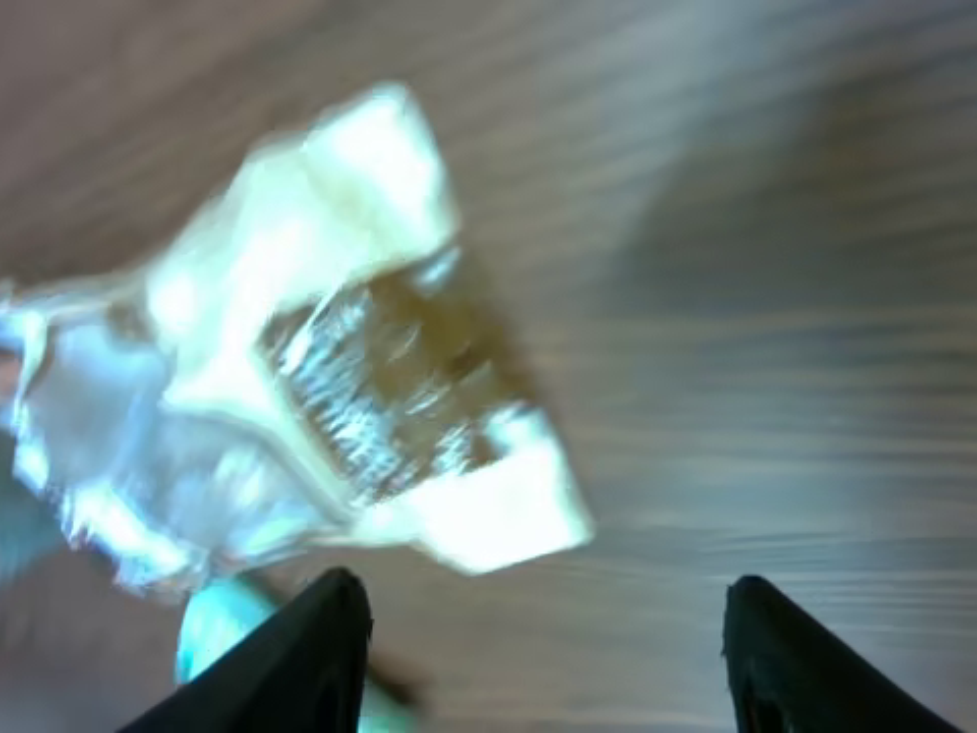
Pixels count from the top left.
1. Along the approach axis, how far is the packet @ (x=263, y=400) ahead of the jaws in inches? Leave out the unit.
4.2
2. The packet, left or right of the fingertips, and how much in inches? Leave out the unit. Positive means left.
3.7
